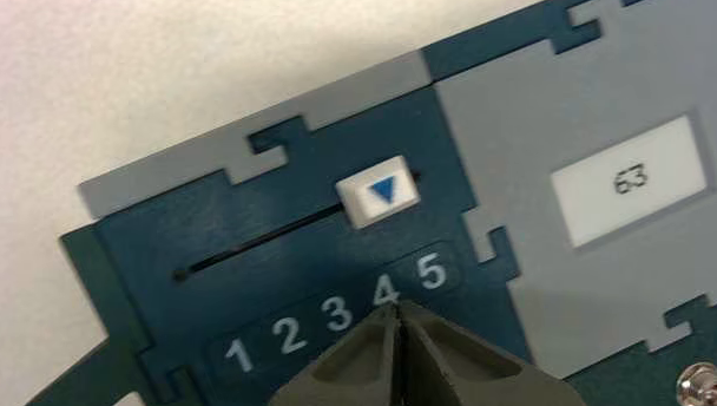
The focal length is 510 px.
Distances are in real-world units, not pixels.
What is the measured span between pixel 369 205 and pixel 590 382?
0.311 ft

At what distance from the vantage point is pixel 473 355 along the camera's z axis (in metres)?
0.097

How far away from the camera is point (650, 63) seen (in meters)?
0.154

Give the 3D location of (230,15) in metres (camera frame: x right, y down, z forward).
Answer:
(-0.054, -0.079, 0.222)

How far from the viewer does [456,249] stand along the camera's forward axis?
5.87 inches

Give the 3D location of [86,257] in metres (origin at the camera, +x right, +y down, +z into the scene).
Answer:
(-0.072, 0.015, 0.135)

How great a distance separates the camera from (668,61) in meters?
0.155

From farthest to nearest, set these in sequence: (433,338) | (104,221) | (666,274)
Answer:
(666,274)
(104,221)
(433,338)

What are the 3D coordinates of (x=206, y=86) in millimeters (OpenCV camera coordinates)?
(-65, -49, 222)

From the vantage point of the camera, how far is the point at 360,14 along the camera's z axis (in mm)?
229

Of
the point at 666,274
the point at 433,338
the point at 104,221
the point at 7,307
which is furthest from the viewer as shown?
the point at 7,307

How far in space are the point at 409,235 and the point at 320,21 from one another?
123 millimetres

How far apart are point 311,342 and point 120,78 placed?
14.6 cm

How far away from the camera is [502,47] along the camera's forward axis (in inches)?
5.84

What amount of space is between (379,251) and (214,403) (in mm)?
63

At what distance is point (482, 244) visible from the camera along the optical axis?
150mm

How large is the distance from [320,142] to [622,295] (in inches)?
4.14

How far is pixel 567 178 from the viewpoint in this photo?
0.153m

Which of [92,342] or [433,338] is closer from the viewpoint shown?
[433,338]

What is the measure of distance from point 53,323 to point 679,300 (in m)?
0.243

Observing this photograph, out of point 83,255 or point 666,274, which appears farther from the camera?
point 666,274

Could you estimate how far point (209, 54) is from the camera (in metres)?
0.222

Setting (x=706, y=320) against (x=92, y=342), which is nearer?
(x=706, y=320)
